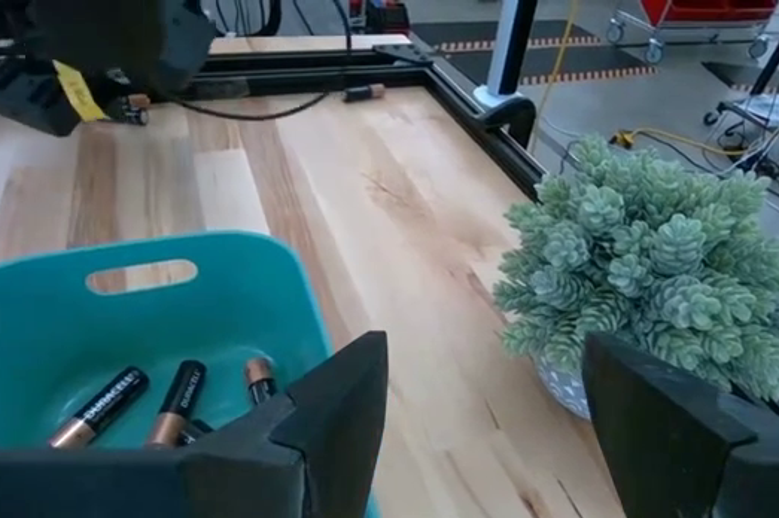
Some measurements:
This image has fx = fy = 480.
Is this statement true or false: the copper-topped Duracell battery at 97,414 is not to the right of the plant? Answer in JSON.
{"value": "true"}
Which of the copper-topped Duracell battery at 97,414 or the plant has the larger y coordinate if y increases downward in the image? Answer in JSON.
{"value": "the copper-topped Duracell battery"}
In image pixels, stepping by dx = x of the copper-topped Duracell battery at 97,414 minus x of the plant moves you which way, right or left? Answer in JSON.
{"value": "left"}
With a dark bar growing down from the image's top, would the plant stay uncovered longer than the copper-topped Duracell battery at 97,414? Answer in JSON.
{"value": "no"}
